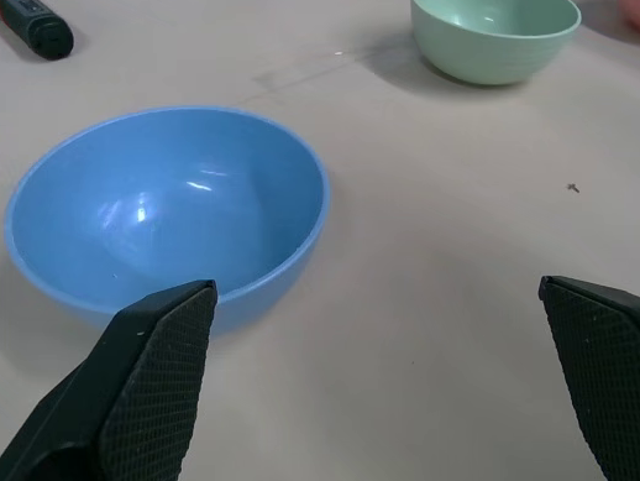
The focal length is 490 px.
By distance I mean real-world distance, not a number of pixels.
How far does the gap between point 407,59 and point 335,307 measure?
27.4 centimetres

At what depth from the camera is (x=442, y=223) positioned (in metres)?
0.286

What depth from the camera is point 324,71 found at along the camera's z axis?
16.13 inches

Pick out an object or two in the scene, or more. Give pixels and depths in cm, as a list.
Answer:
- blue bowl (167, 207): 27.4 cm

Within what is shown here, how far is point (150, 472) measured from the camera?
6.8 centimetres

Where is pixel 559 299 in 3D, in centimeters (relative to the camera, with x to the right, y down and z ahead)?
(4.6, 1.2, 9.3)

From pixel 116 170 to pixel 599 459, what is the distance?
25.3 cm

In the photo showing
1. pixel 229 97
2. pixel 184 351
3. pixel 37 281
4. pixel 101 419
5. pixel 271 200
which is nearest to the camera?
pixel 101 419

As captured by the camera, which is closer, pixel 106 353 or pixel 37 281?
pixel 106 353

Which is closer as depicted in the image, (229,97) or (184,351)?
(184,351)

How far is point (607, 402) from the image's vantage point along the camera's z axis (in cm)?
7.7

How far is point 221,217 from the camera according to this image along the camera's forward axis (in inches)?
10.73

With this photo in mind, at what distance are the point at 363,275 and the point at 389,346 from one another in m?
0.045

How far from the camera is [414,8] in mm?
382

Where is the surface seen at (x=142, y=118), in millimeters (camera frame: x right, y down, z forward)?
(-94, -65, 263)

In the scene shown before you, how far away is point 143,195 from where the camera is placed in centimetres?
27.2

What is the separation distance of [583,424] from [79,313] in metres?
0.168

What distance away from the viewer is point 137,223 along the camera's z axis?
0.870 ft
